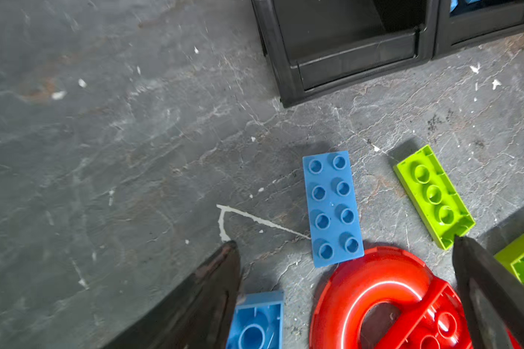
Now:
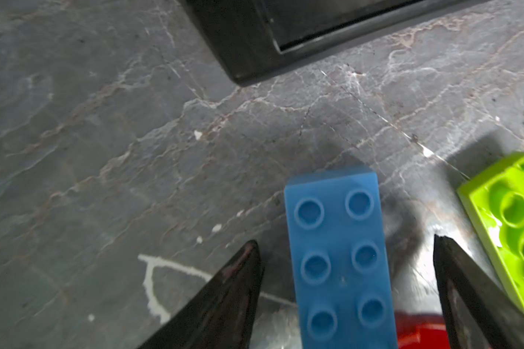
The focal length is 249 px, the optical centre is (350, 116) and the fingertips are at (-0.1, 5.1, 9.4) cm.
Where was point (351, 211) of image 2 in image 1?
[336, 166]
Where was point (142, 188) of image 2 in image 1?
[222, 167]
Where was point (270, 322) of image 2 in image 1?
[290, 246]
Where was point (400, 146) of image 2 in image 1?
[361, 145]
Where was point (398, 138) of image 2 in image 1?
[360, 141]
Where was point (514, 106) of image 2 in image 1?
[422, 124]
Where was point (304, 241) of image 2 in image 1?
[313, 180]
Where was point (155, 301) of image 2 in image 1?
[224, 232]
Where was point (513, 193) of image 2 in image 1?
[421, 165]
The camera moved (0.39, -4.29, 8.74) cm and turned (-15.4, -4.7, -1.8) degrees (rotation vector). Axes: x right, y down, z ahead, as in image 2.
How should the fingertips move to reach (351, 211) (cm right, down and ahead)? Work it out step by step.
Same point in image 1: (336, 166)
Lens distortion: small
Corrected for the turn = (336, 166) rotated by (15.4, 4.7, 1.8) degrees = (356, 98)
Disparity in y = 98 - 211 = -113 px
Pixels from centre = 98 - 116 = -18 px
Depth = (focal length · move down - pixels from centre · move ahead) / disparity = (249 · (-4.29) - (-18) · 8.74) / (-113) = (-1068.21 - (-157.32)) / (-113) = -910.89 / (-113) = 8.1 cm
Right of the camera ≈ 0.0 cm
Down from the camera ≈ 2.9 cm
Offset = (right, down, depth) - fingertips = (0.0, 2.9, 8.1) - (-0.1, 5.1, 9.4) = (0.1, -2.2, -1.3) cm
Would the fingertips close on that exact spot? no
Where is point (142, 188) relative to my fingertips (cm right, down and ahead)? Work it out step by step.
Same point in image 1: (222, 167)
Lens distortion: small
Corrected for the turn = (222, 167) rotated by (15.4, 4.7, 1.8) degrees = (248, 95)
Disparity in x = 248 - 142 = 106 px
Pixels from centre = 248 - 350 = -102 px
Depth = (focal length · move right - pixels from centre · move ahead) / disparity = (249 · 0.39 - (-102) · 8.74) / 106 = (97.11 - (-891.48)) / 106 = 988.59 / 106 = 9.3 cm
Right of the camera = (x - centre x) · depth / focal length = (142 - 350) · 9.3 / 249 = -7.8 cm
Down from the camera = (y - centre y) · depth / focal length = (188 - 116) · 9.3 / 249 = 2.7 cm
Offset = (right, down, depth) - fingertips = (-7.8, 2.7, 9.3) - (-0.1, 5.1, 9.4) = (-7.7, -2.4, -0.1) cm
Would the fingertips close on that exact spot? no
